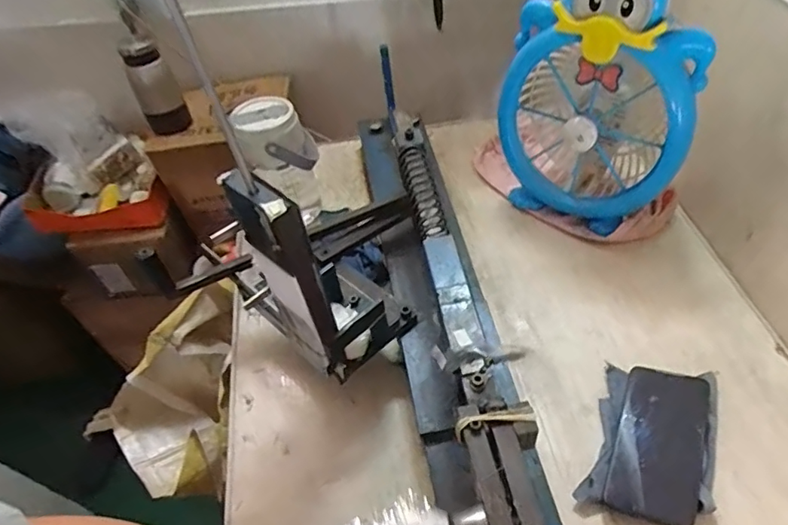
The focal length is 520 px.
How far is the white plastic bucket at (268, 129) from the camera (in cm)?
64.8
